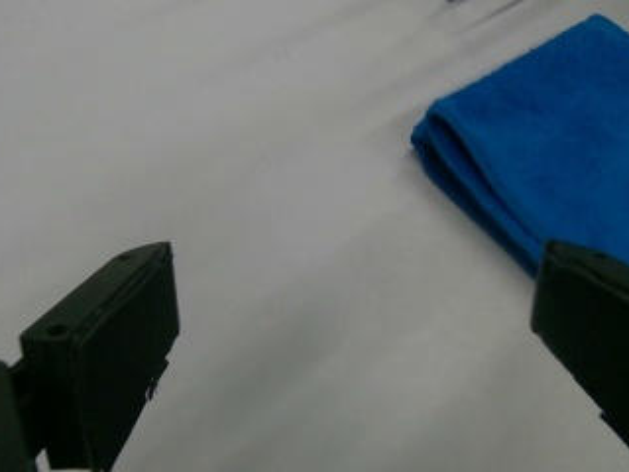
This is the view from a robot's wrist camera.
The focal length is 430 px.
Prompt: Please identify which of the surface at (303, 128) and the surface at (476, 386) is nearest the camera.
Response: surface at (476, 386)

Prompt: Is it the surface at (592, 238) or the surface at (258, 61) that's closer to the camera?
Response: surface at (592, 238)

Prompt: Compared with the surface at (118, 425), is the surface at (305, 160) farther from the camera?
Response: Yep.

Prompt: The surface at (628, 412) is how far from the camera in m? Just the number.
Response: 0.073

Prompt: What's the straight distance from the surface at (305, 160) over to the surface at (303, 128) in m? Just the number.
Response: 0.019

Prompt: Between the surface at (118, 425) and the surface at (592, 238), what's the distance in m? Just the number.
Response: 0.180

